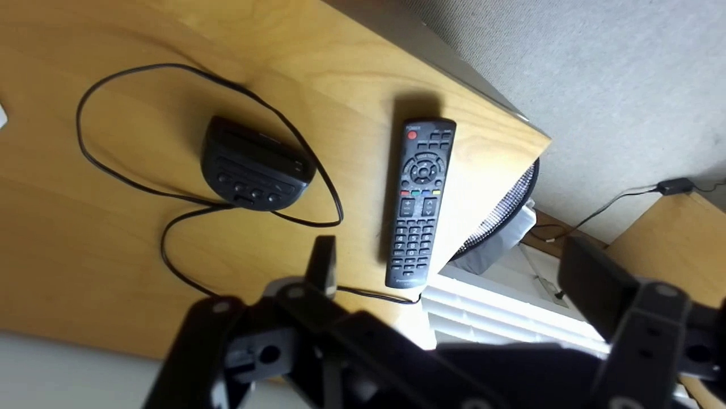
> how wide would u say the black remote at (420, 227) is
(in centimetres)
4.6 centimeters or so.
